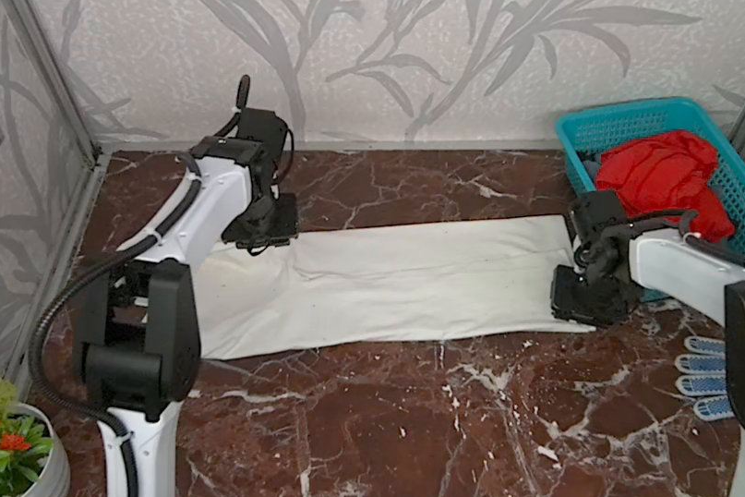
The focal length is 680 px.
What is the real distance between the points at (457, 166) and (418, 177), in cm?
7.7
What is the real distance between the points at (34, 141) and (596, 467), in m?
0.991
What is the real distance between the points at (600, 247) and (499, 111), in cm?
51.7
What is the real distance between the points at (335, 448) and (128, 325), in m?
0.401
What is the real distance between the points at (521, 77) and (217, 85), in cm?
52.8
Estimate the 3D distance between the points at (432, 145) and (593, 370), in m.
0.518
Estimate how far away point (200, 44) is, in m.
1.117
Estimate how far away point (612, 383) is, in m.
0.950
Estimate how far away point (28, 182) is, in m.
1.096
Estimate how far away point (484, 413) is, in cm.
92.1
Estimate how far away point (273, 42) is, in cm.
111.8
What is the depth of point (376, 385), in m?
0.948
